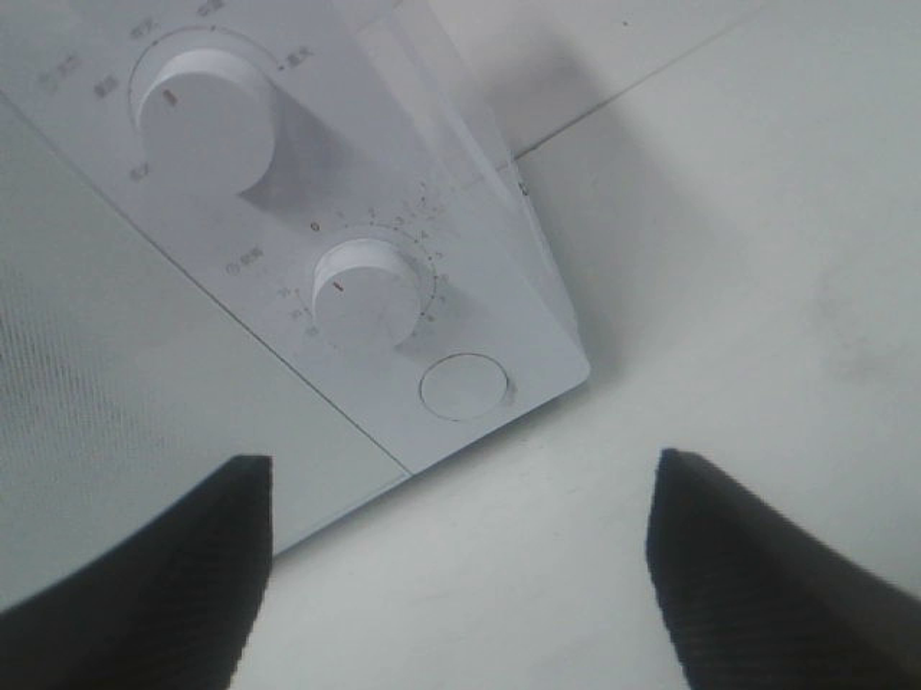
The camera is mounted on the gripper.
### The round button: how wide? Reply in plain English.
About 3.6 cm.

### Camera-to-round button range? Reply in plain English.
Looks like 28.5 cm.

